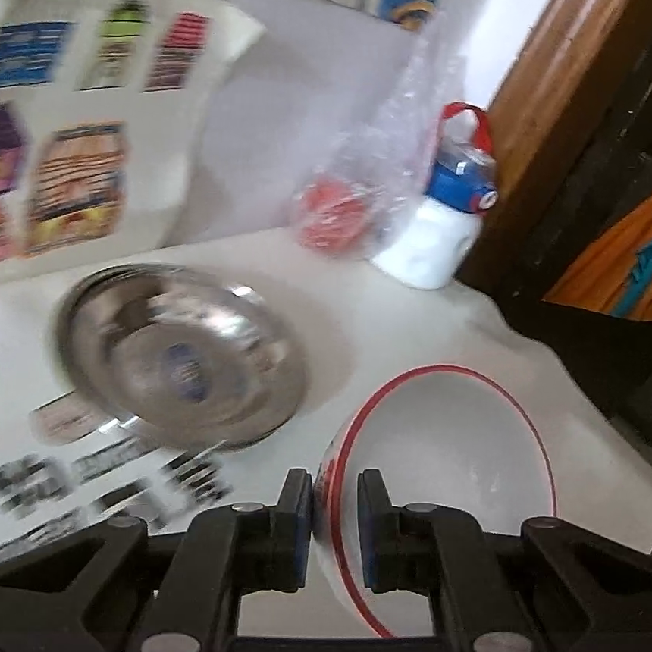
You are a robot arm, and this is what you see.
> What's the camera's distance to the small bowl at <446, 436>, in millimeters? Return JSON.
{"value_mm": 181}
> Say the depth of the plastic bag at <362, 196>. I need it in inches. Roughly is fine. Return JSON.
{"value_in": 20}
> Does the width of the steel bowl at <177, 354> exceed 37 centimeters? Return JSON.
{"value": false}
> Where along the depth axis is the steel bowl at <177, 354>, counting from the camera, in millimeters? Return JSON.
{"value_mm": 378}
